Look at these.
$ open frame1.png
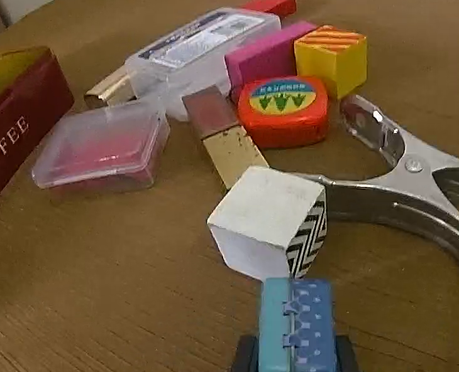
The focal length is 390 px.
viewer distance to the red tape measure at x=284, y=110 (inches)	7.2
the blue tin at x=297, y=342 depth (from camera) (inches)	3.5
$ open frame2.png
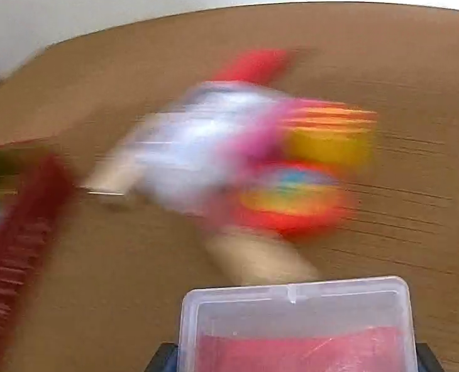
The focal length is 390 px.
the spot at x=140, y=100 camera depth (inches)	14.4
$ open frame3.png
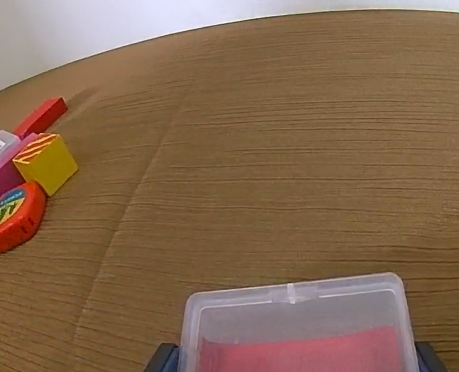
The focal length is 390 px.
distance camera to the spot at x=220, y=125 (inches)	9.2
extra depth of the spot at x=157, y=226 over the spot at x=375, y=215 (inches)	1.3
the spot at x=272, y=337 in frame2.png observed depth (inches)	3.8
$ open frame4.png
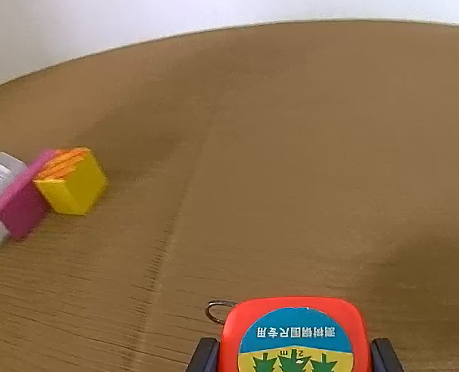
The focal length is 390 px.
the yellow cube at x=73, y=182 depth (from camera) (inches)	8.7
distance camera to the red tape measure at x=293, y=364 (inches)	3.7
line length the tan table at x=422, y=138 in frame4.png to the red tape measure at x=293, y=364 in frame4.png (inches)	6.3
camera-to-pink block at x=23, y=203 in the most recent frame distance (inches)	9.0
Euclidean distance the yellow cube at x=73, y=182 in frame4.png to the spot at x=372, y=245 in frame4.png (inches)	6.7
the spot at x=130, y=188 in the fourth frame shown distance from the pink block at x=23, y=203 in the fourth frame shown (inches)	3.0
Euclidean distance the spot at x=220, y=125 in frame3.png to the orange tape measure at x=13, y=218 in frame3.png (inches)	5.5
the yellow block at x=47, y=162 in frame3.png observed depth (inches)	9.3
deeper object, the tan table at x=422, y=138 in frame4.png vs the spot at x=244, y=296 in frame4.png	tan table at x=422, y=138 in frame4.png
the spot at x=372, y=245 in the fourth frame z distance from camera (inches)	6.2
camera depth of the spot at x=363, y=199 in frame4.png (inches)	7.0
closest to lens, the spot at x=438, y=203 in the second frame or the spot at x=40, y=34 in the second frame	spot at x=438, y=203 in the second frame
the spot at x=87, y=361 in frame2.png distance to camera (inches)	7.4
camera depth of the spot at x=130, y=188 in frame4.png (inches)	9.1
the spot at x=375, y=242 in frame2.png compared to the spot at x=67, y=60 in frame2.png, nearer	spot at x=375, y=242 in frame2.png
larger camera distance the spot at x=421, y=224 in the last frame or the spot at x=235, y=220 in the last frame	spot at x=235, y=220 in the last frame
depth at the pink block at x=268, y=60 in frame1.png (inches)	8.5
